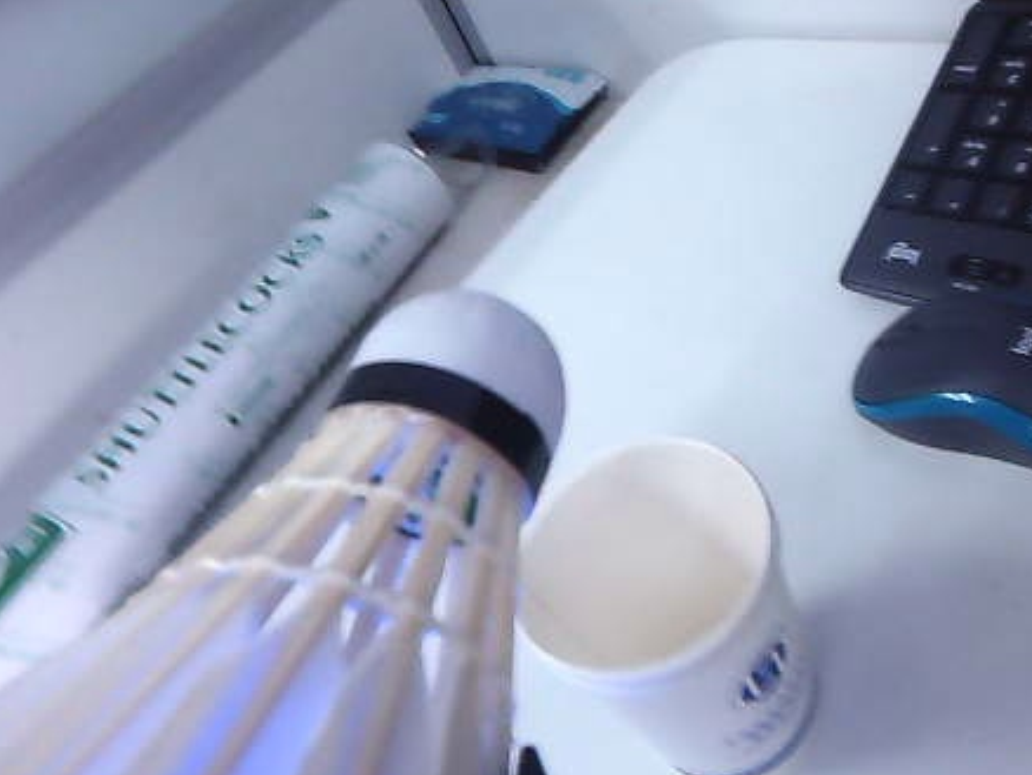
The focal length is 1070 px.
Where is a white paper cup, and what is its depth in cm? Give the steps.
Position in the image: (656, 599)
Endpoints: (569, 488), (804, 722)
Size in the image = sqrt((804 - 569)**2 + (722 - 488)**2) = 332 px
Physical size ~ 9.7 cm
Depth = focal length * physical size / size in the image = 1070 * 9.7 / 332 = 31.3 cm
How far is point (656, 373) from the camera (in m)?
0.470
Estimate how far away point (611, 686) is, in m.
0.265
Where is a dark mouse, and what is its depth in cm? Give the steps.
Position in the image: (1023, 385)
Endpoints: (986, 452), (1018, 305)
Size in the image = sqrt((1018 - 986)**2 + (452 - 305)**2) = 150 px
Physical size ~ 5.1 cm
Depth = focal length * physical size / size in the image = 1070 * 5.1 / 150 = 36.4 cm
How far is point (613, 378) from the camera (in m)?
0.478
